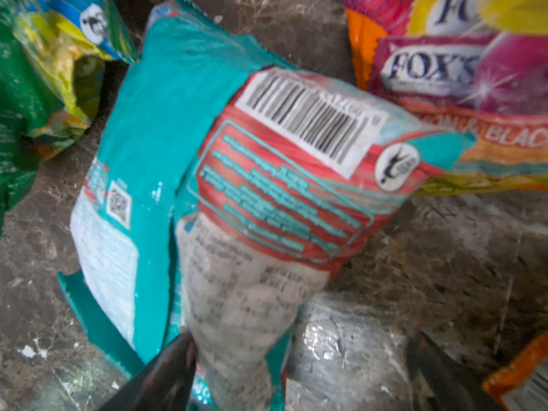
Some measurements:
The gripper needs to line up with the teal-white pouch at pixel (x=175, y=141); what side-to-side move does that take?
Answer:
Probably 37 mm left.
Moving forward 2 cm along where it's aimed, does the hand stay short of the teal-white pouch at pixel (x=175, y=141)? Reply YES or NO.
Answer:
NO.
